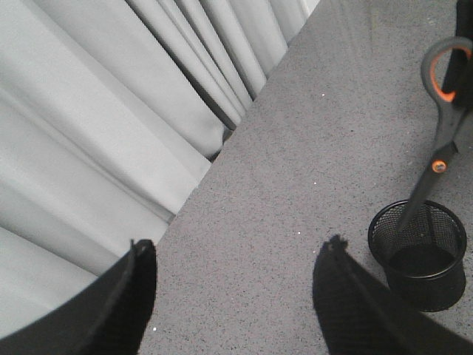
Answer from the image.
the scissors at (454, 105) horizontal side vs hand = right
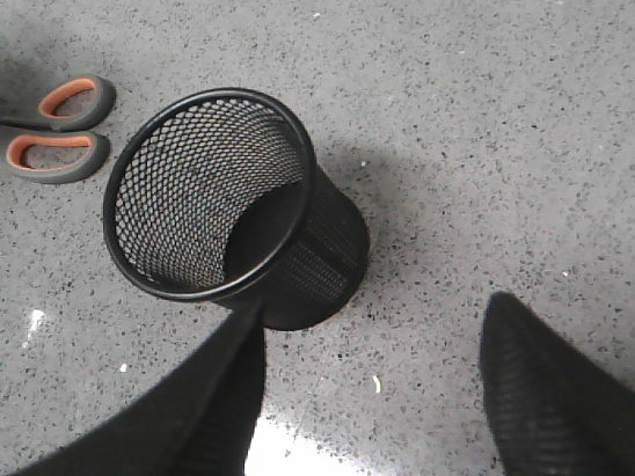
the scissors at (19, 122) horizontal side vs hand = left
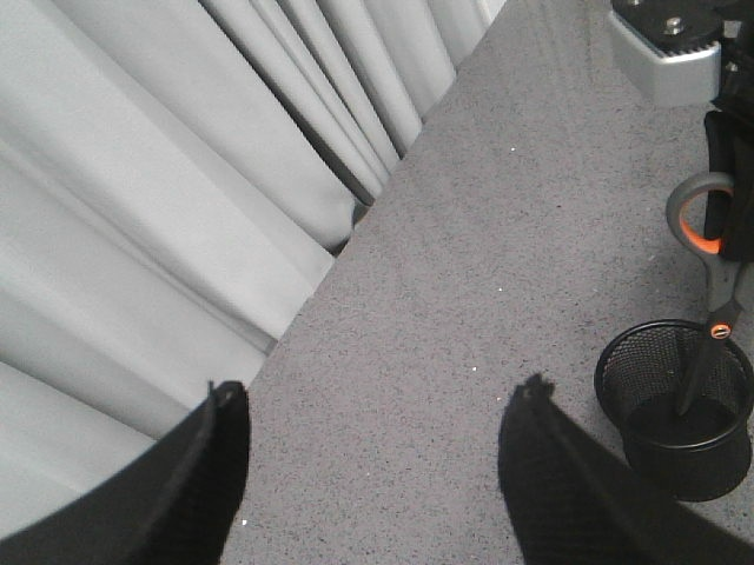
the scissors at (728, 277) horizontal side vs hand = right
